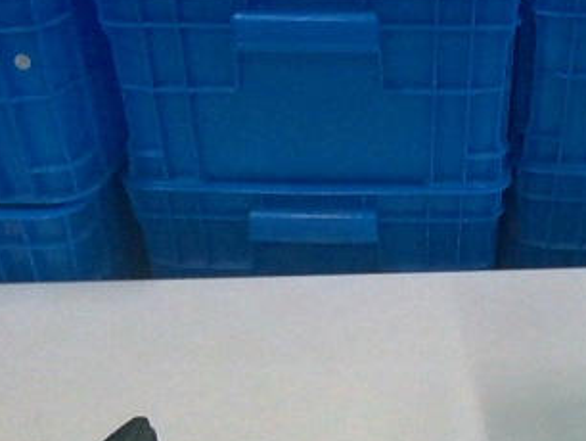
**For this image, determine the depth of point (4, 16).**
Close to 0.551 meters.

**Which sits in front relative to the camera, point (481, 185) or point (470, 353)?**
Point (470, 353) is closest.

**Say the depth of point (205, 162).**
Close to 0.633 meters.

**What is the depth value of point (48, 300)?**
Approximately 0.602 meters.

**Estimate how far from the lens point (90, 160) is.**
Approximately 0.620 meters.

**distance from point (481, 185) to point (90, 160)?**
It comes to 0.302 meters.

